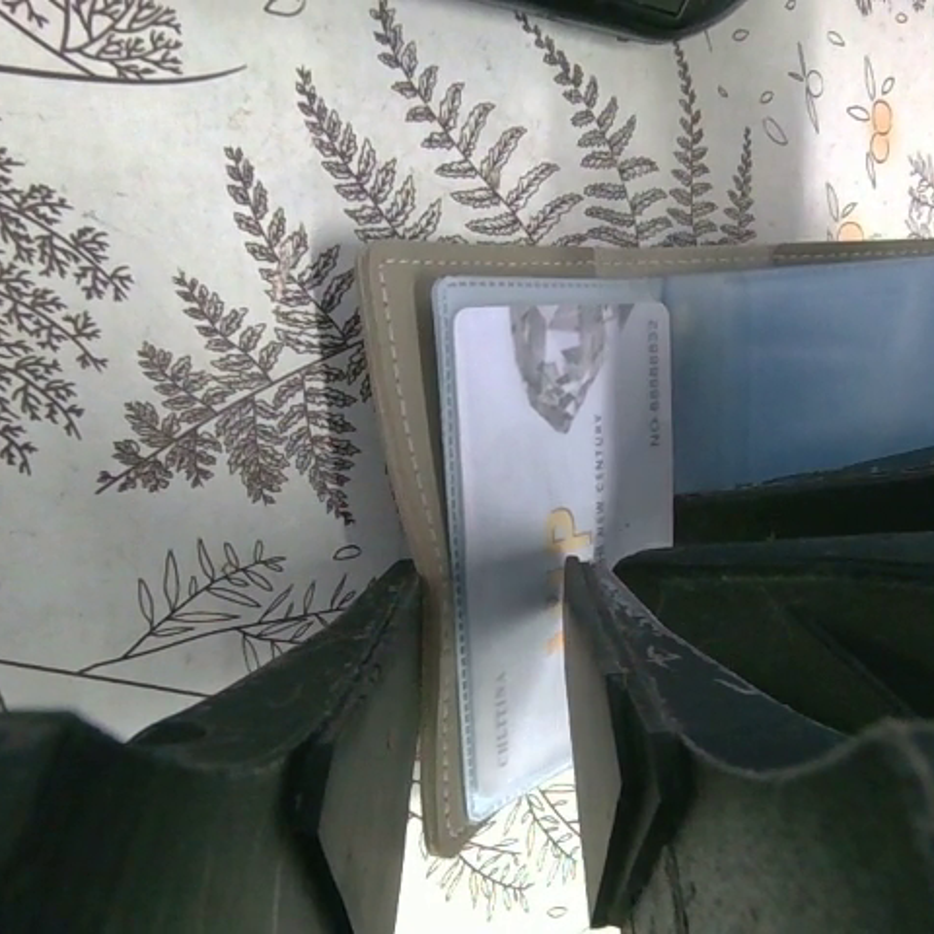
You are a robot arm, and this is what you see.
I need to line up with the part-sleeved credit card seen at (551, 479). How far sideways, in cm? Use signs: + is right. +1
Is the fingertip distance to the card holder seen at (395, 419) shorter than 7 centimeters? Yes
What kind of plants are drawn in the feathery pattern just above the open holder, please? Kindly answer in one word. Ferns
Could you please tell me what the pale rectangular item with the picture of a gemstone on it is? It is a plastic-looking card.
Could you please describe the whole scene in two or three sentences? A dark two-fingered gripper reaches over an open taupe holder with clear plastic sleeves, one of which has a pale card in it. The holder rests on a white surface printed with dark line drawings of ferns and leafy sprigs, with a few orange accents. Part of another dark object is visible at the top edge.
